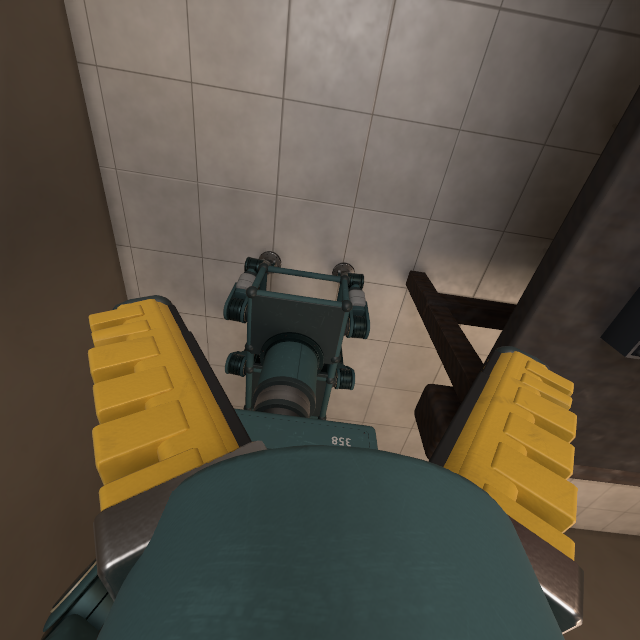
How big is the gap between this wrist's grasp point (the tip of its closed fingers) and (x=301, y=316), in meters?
0.755

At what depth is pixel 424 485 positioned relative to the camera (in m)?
0.041

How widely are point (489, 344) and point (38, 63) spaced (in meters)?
1.927

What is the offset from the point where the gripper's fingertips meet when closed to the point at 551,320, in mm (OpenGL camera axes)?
(392, 12, -409)

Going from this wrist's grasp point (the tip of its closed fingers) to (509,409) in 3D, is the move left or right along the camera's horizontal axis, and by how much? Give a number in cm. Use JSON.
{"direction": "right", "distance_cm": 4.6}

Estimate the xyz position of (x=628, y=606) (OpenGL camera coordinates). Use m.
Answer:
(2.024, -1.879, -2.018)

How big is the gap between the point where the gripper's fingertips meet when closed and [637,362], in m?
0.738

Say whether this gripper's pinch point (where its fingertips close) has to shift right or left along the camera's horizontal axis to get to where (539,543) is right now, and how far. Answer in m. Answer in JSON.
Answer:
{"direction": "right", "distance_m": 0.033}

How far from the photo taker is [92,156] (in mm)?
1099

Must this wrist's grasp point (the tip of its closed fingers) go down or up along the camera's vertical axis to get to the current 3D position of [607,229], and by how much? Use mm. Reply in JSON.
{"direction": "up", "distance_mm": 144}

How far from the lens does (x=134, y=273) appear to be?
1.366 meters

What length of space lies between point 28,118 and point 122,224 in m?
0.436

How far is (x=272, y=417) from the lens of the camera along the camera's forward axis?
57.3 centimetres

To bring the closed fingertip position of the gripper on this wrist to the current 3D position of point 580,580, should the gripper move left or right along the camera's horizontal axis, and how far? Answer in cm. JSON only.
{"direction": "right", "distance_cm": 3.7}

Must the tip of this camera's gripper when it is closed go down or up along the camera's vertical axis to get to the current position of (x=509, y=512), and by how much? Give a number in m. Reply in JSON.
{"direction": "down", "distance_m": 0.023}

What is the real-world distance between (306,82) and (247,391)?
102.4cm

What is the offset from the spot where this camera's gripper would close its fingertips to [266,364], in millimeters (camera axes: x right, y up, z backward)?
(-151, -108, -723)

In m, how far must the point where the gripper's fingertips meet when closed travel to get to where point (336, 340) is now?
0.796

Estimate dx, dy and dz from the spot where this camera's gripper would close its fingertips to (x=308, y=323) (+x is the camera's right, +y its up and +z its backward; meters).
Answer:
(-0.037, 0.003, -0.764)

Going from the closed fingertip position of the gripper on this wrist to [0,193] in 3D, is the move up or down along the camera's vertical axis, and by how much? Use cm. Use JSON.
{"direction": "up", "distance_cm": 34.3}
